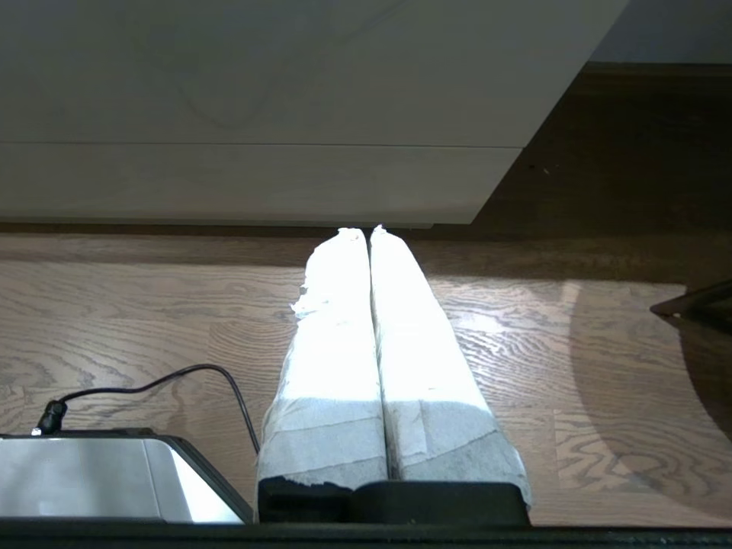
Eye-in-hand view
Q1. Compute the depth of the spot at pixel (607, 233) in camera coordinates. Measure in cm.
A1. About 94.7 cm.

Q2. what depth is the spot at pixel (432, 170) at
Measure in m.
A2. About 0.660 m.

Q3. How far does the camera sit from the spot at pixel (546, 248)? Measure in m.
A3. About 0.931 m.

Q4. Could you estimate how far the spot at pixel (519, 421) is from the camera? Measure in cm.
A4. About 84.4 cm.

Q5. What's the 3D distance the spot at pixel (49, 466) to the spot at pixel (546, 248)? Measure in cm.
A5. About 84.8 cm.

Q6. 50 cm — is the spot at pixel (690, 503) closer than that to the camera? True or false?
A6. False.

